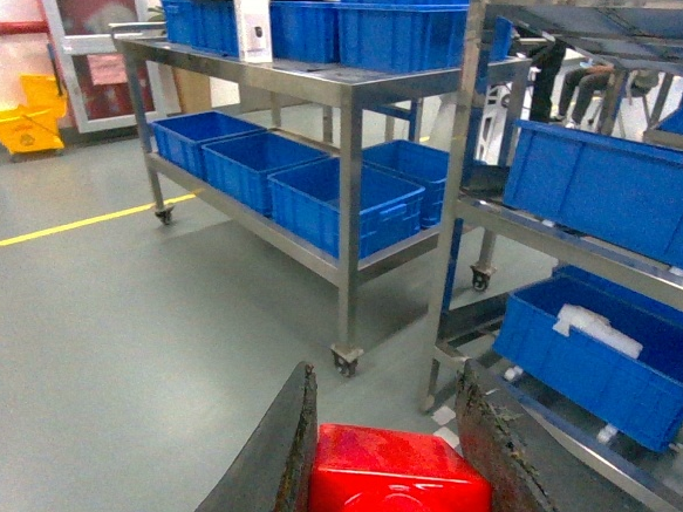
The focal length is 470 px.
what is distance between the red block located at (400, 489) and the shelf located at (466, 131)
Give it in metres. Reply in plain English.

I'd say 0.966 meters.

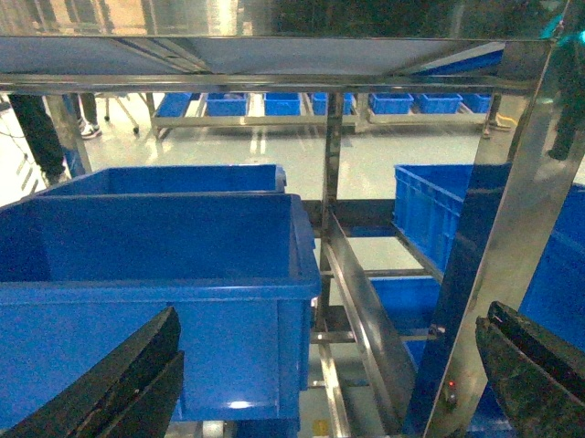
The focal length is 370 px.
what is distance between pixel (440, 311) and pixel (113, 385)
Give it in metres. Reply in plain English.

I'd say 0.259 meters.

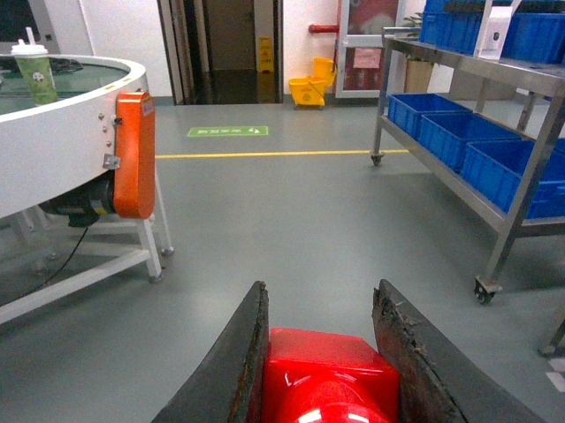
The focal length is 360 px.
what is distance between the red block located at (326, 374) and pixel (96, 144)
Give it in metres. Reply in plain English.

I'd say 1.239 meters.

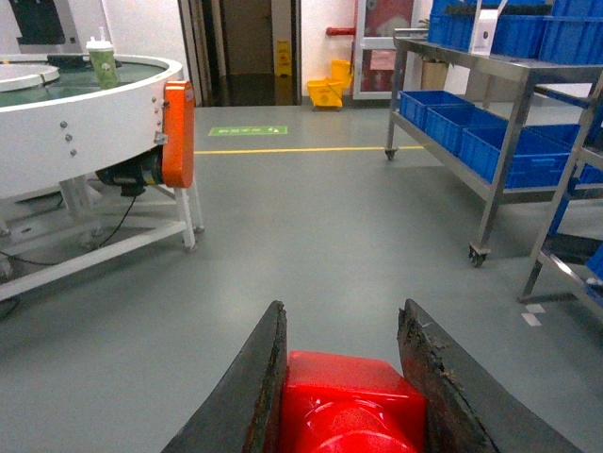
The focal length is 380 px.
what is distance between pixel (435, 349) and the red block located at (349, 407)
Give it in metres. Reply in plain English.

I'd say 0.020 meters.

